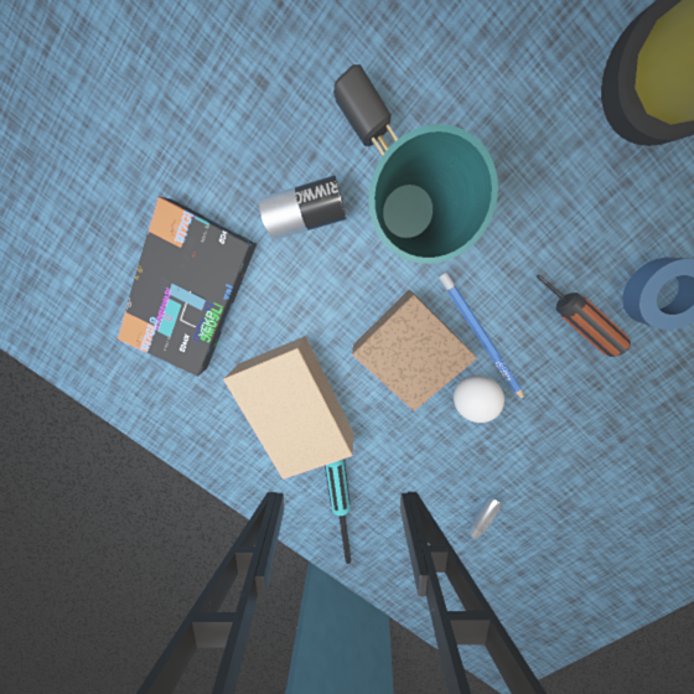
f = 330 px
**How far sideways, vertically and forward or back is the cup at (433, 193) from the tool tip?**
2.8 inches to the right / 4.9 inches up / 7.1 inches forward

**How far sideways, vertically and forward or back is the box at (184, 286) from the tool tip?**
5.3 inches to the left / 2.1 inches up / 7.4 inches forward

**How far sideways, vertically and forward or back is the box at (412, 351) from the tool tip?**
2.3 inches to the right / 0.0 inches up / 6.5 inches forward

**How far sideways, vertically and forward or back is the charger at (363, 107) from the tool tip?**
0.6 inches to the right / 6.9 inches up / 6.5 inches forward

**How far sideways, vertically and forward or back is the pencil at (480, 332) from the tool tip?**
4.8 inches to the right / 0.5 inches up / 7.3 inches forward

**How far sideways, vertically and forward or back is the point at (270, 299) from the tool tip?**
2.6 inches to the left / 1.5 inches up / 8.1 inches forward

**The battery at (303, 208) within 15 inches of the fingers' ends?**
yes

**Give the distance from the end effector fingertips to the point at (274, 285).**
8.6 inches

